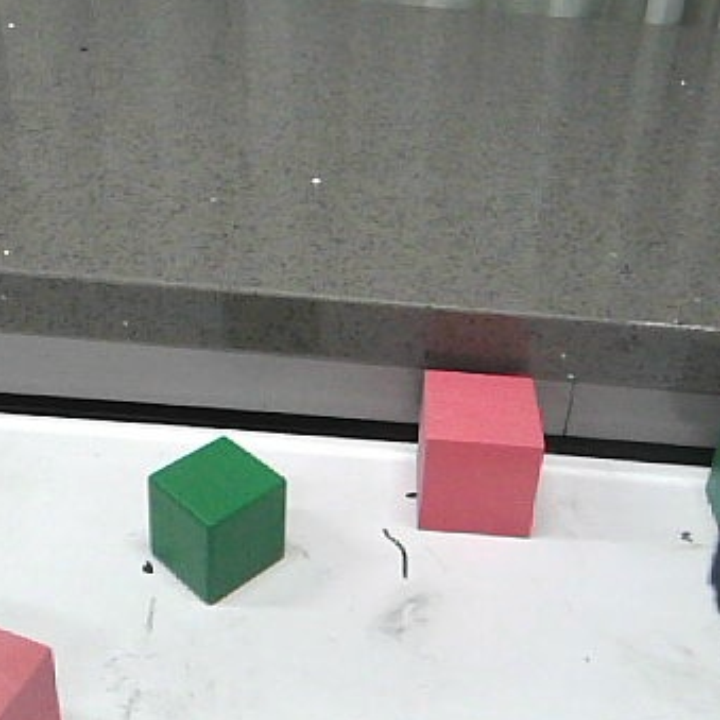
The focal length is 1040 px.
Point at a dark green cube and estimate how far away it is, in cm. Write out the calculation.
Location: (217, 502)
Edge pixels: (158, 555), (279, 474)
Size in pixels = √((279 - 158)² + (555 - 474)²) = 146 px
Actual size ≈ 7.1 cm
Distance from the camera = focal length · actual size / size in pixels = 1040 · 7.1 / 146 = 50.6 cm
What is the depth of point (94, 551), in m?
0.516
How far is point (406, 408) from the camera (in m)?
0.602
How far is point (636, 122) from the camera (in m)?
0.836
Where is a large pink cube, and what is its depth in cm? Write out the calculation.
Location: (481, 436)
Edge pixels: (475, 531), (486, 374)
Size in pixels = √((486 - 475)² + (531 - 374)²) = 157 px
Actual size ≈ 8.1 cm
Distance from the camera = focal length · actual size / size in pixels = 1040 · 8.1 / 157 = 53.7 cm
